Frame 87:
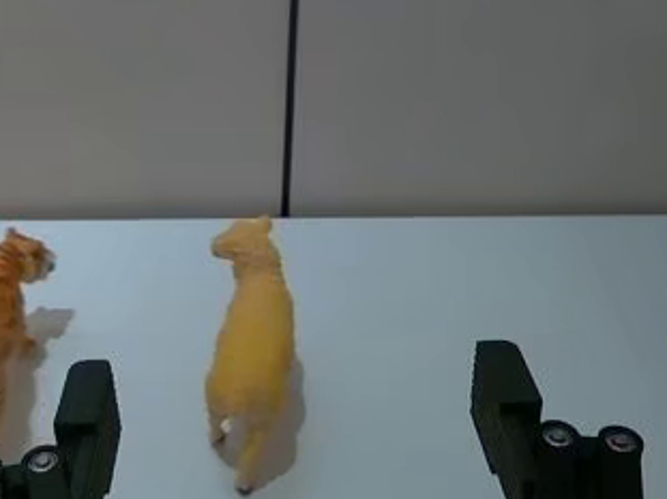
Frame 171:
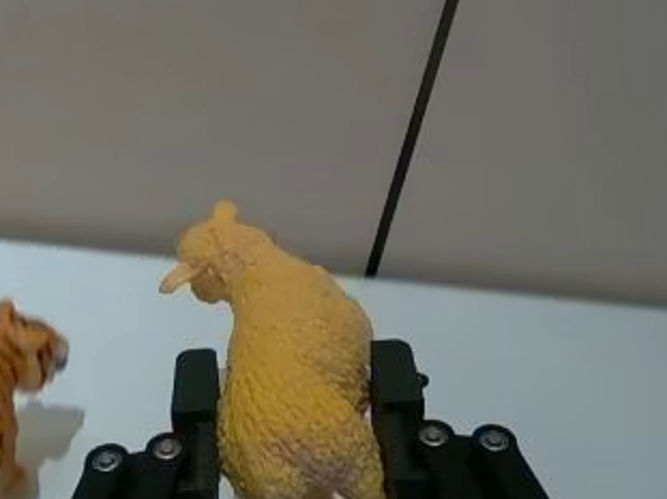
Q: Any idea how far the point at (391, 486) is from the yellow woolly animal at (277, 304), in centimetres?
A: 4 centimeters
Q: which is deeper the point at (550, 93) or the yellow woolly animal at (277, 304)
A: the point at (550, 93)
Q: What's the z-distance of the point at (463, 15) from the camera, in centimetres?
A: 25 centimeters
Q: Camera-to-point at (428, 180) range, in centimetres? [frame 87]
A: 44 centimeters
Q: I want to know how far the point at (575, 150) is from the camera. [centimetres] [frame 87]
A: 43 centimeters
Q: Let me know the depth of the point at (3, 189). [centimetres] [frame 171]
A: 28 centimeters
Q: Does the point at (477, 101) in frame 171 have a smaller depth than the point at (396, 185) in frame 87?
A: yes
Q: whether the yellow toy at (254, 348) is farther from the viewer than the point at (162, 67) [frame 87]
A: no
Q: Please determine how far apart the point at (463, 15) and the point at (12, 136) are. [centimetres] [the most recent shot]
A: 15 centimeters
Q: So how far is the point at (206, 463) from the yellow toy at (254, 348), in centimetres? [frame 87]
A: 6 centimeters
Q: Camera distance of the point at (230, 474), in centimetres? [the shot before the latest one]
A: 31 centimeters
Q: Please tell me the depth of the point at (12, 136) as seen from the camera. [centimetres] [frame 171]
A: 27 centimeters
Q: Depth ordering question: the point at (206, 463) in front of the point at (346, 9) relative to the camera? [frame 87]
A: yes
